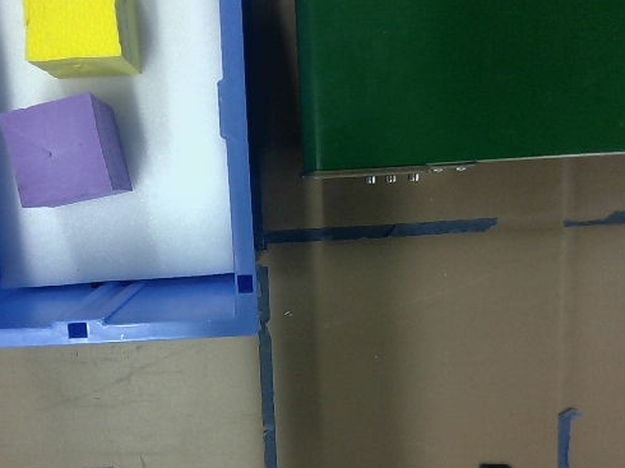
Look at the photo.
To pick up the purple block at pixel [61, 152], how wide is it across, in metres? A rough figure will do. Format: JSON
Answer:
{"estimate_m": 0.07}
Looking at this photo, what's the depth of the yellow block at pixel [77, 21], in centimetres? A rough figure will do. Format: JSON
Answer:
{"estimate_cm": 35}
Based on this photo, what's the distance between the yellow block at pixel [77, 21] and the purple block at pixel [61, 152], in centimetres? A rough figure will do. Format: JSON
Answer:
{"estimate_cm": 8}
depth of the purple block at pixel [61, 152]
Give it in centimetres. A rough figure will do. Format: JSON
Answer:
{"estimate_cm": 37}
